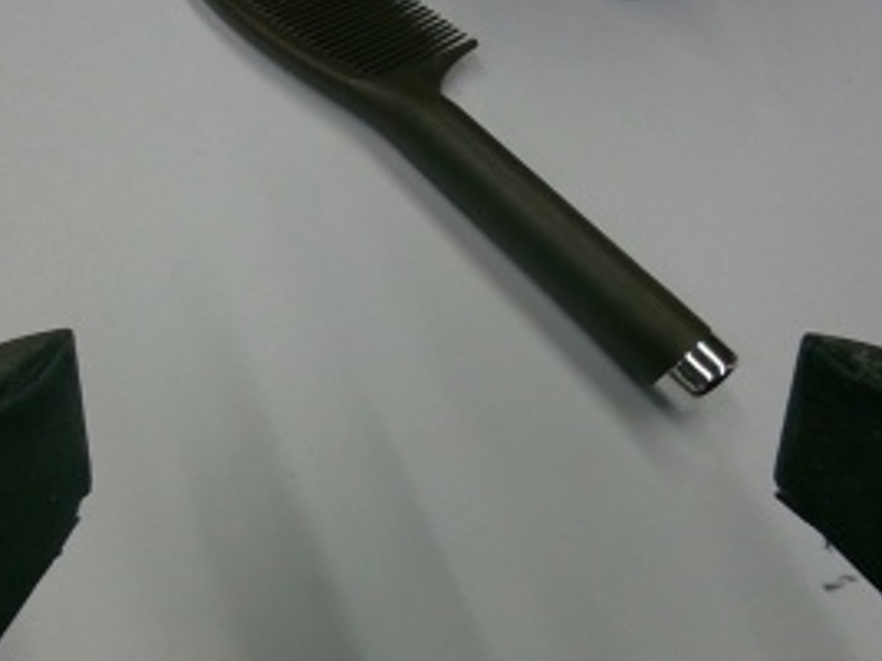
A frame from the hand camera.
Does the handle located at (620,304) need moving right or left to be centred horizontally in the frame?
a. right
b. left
b. left
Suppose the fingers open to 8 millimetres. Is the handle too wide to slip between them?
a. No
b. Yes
b. Yes
